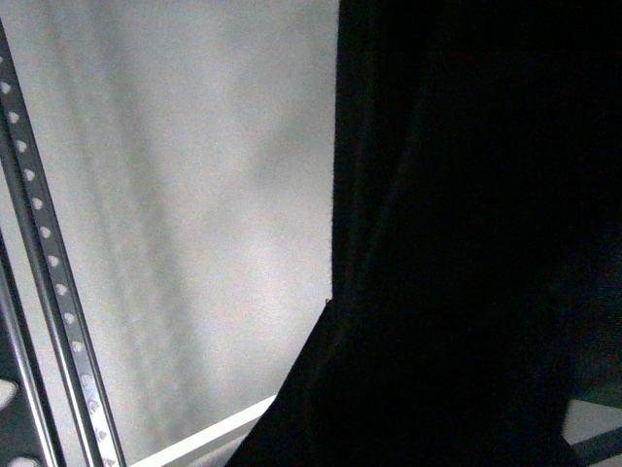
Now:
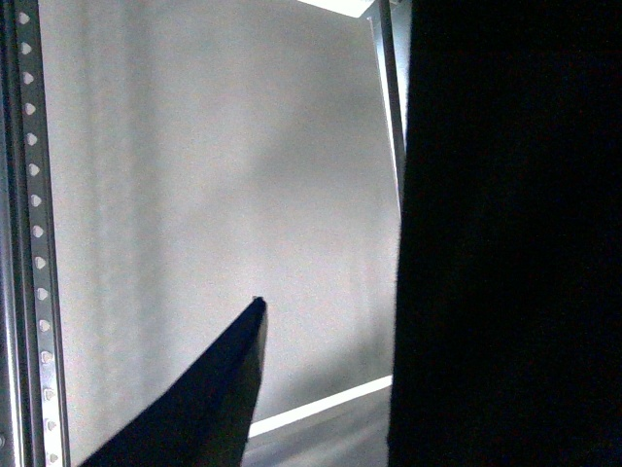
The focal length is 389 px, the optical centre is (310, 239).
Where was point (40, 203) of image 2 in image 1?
[41, 206]
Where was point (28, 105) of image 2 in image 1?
[12, 114]
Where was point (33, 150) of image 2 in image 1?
[24, 156]
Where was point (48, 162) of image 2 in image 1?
[41, 166]
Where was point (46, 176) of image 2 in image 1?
[42, 180]
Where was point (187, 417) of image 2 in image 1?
on the gripper
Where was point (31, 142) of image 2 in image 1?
[21, 149]
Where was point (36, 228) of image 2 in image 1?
[42, 229]
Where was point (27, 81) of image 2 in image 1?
[6, 90]
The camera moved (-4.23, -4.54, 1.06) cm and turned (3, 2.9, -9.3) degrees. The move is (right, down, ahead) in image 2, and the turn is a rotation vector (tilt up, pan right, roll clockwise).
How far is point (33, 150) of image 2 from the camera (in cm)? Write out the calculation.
Match in image 1: (24, 156)
Lens distortion: small
With the camera's turn undone = (24, 156) rotated by (-3, -2.9, 9.3) degrees = (13, 127)
Shift in y = 127 - 150 = -23 px
Pixels from centre = 127 - 239 = -112 px
Depth = (focal length × move down - pixels from centre × move ahead) / shift = (389 × (-4.54) - (-112) × 1.06) / (-23) = (-1766.06 - (-118.72)) / (-23) = -1647.34 / (-23) = 71.6 cm
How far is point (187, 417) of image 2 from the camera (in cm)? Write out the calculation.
Match in image 1: it moves with the camera, so can't triangulate
Estimated depth ≈ 6.3 cm
